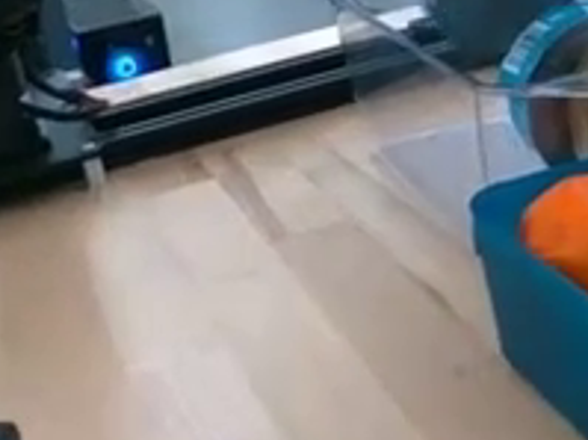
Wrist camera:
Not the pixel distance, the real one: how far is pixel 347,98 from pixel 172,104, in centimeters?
It comes to 12.4 cm.
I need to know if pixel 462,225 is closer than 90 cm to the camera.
Yep.
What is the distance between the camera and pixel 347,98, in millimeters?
It's about 685 mm away.
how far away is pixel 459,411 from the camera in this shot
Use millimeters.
The camera is 363 mm from pixel 459,411.
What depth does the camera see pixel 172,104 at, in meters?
Roughly 0.693 m.
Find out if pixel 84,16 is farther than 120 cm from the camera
Yep.
